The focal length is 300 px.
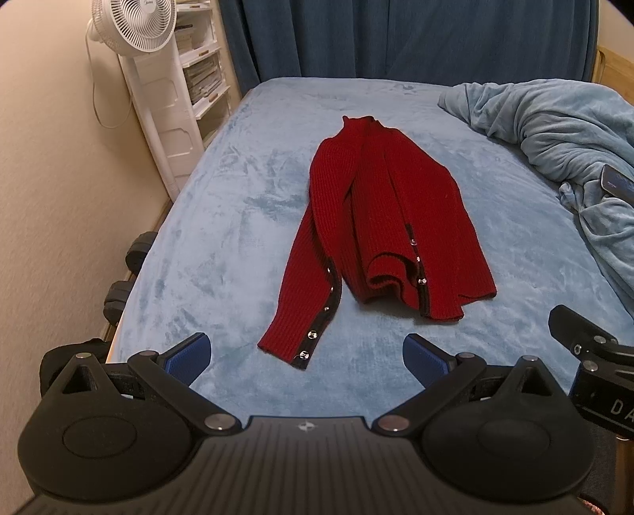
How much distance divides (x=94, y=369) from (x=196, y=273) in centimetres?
43.4

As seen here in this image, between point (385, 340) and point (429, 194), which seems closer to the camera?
point (385, 340)

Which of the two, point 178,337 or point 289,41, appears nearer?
point 178,337

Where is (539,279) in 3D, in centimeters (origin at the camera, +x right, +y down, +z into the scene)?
(43.8, 3.2, 43.5)

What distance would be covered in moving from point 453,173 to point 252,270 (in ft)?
1.815

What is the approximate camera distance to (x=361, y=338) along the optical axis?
0.396 m

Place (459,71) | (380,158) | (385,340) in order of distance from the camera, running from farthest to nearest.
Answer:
(459,71), (380,158), (385,340)

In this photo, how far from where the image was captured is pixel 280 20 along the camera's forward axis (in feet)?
3.425

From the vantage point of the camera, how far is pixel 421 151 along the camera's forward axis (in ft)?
2.253

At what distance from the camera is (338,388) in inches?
13.81

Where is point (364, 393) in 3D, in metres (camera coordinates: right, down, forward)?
(0.070, 0.167, 0.344)

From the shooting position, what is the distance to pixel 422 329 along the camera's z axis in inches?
15.80

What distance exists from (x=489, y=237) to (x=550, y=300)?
183 mm

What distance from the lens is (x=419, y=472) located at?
43mm

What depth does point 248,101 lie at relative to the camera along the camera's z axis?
1.107 m

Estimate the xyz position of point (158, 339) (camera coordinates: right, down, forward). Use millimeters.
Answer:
(-230, 117, 397)

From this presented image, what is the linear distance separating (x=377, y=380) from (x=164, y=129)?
1208 millimetres

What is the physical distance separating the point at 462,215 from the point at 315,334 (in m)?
0.388

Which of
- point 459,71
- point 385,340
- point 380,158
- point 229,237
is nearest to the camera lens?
point 385,340

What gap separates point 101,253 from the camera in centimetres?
85.2

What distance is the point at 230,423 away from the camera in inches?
2.33

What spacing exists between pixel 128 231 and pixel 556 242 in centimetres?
138.5
